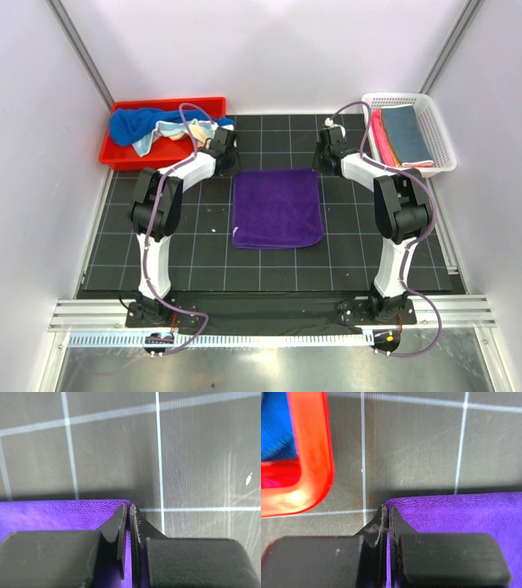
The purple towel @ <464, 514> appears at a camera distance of 170 mm.
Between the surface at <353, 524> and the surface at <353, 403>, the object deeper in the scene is the surface at <353, 524>.
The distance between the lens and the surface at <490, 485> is 193 mm.
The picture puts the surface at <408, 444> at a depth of 160 mm.
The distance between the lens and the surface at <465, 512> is 169 mm.
